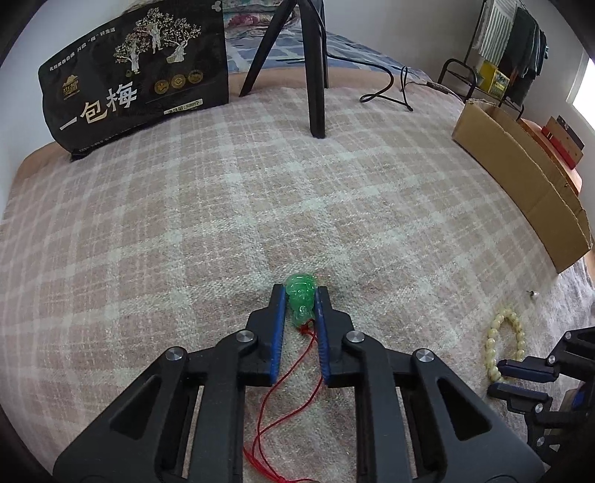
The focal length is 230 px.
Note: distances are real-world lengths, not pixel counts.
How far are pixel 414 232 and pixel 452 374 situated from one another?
11.1 centimetres

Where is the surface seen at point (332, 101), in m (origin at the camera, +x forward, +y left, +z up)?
(0.247, -0.042, 0.162)

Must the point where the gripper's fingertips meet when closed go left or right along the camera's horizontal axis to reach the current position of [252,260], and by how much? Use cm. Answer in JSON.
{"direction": "left", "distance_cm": 2.5}

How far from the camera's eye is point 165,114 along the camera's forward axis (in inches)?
7.86

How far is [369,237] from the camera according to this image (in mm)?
142

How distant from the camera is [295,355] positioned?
0.101 m

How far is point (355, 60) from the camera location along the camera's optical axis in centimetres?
46.5

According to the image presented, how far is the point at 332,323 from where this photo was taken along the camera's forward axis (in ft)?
0.291

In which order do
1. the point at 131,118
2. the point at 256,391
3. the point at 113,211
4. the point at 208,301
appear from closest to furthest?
the point at 256,391 → the point at 208,301 → the point at 113,211 → the point at 131,118

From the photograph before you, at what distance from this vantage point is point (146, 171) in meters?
0.162

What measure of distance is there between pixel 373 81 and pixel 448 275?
351 millimetres

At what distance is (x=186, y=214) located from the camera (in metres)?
0.140

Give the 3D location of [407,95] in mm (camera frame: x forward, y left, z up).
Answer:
(305, -186, 235)

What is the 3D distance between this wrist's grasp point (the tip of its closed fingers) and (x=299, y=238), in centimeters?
3.3

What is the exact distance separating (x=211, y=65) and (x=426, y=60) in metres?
2.091

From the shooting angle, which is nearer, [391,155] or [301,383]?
[301,383]

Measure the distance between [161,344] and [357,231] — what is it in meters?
0.134

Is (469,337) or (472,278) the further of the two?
(472,278)

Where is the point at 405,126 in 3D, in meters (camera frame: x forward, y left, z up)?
(0.235, -0.131, 0.130)

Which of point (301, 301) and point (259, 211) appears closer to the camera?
point (301, 301)

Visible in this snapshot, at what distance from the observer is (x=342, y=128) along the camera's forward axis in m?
0.213

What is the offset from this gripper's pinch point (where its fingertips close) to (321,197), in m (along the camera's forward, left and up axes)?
(0.027, -0.016, 0.060)

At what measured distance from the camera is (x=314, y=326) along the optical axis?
11.0cm

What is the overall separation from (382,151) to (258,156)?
0.376 ft

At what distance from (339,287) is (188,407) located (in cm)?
9.5

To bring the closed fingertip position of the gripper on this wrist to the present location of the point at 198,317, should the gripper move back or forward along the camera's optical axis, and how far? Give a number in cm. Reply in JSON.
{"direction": "back", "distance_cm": 2.4}

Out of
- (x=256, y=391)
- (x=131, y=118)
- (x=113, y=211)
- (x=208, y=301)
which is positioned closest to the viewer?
(x=256, y=391)
